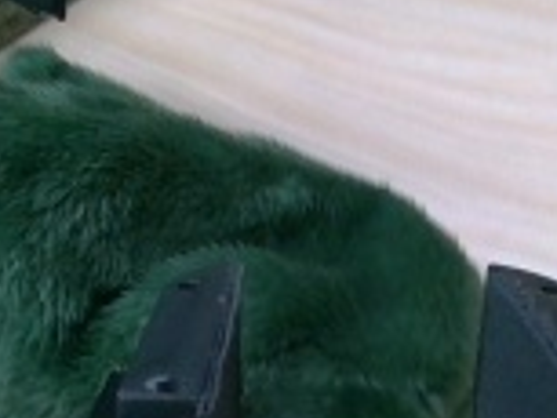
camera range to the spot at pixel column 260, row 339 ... 11.5 centimetres.
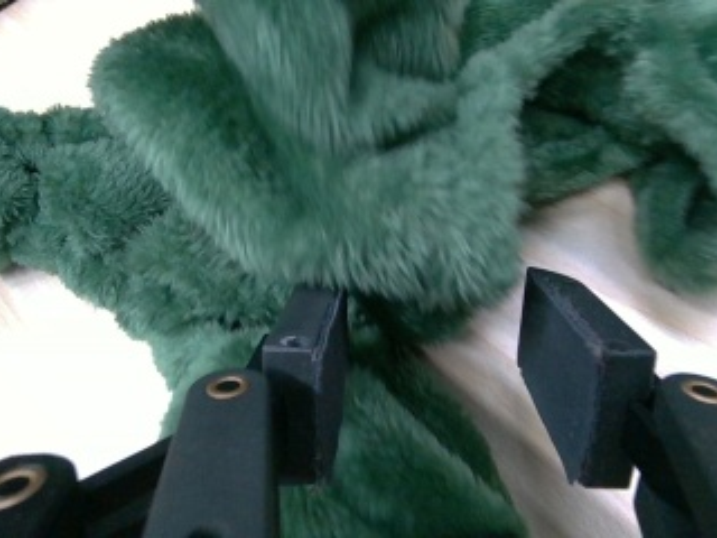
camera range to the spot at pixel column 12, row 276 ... 19.0 centimetres.
